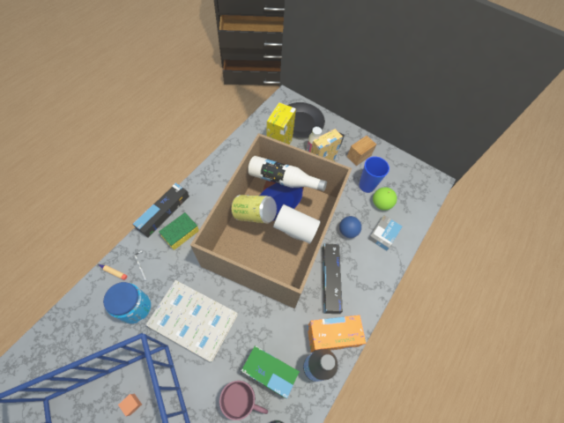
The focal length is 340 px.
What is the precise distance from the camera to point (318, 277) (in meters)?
1.00

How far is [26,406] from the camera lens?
0.81 meters

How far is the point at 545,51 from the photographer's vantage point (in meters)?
0.77

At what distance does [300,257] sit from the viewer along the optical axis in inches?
40.34

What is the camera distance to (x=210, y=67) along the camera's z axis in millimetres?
2380

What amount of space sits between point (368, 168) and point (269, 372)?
0.69 meters

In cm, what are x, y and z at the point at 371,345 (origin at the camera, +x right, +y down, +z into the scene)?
(41.5, 61.9, 157.4)

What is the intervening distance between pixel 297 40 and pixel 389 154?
0.51 meters

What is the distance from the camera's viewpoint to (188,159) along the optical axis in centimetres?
200.4

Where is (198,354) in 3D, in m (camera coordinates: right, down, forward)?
(-0.213, 0.366, 0.867)

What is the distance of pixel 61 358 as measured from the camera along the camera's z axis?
86.6cm

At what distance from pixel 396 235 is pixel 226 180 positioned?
1.888 ft

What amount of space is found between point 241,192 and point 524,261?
5.372ft

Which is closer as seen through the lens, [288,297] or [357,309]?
[288,297]

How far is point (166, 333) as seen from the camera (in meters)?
0.89

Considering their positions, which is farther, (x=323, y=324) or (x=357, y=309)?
(x=357, y=309)

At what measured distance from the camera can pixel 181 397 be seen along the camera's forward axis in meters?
0.83

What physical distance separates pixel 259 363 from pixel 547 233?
190.4 cm

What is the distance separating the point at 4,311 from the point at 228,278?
1285mm

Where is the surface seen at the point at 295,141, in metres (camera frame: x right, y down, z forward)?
(0.050, -0.255, 1.236)

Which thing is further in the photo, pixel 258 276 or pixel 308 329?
pixel 308 329
